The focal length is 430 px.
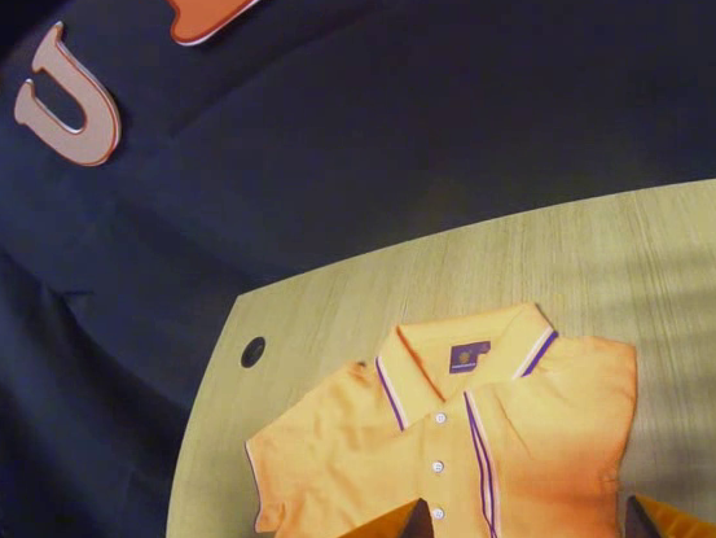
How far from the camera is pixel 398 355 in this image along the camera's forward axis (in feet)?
1.27

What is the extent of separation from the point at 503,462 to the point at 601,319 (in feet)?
0.51

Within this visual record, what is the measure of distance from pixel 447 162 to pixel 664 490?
37.5cm

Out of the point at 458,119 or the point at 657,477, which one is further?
the point at 458,119

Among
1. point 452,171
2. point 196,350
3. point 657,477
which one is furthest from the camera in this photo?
point 196,350

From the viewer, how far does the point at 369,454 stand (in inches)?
13.20

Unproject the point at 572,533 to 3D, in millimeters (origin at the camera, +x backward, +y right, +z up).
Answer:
(-184, 122, -189)

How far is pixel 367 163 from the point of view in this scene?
0.42m

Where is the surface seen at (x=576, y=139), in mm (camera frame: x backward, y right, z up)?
(-332, 188, 146)

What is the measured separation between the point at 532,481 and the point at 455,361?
0.465ft

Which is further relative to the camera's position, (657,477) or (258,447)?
(258,447)

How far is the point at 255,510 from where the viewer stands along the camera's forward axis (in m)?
0.38

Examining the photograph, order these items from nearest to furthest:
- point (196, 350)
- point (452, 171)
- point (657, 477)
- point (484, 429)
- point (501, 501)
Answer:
point (657, 477) → point (501, 501) → point (484, 429) → point (452, 171) → point (196, 350)

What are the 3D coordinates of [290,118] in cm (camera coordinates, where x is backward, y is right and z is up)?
(-38.6, -7.8, 16.6)

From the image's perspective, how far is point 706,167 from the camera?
11.76 inches

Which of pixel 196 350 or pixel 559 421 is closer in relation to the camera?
pixel 559 421

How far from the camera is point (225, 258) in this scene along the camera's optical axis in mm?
669

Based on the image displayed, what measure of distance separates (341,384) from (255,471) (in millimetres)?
162

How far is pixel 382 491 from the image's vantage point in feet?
0.97

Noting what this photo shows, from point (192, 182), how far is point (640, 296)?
0.52m

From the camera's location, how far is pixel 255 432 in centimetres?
46.5

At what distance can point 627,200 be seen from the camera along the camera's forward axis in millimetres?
364

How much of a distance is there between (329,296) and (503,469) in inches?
14.12
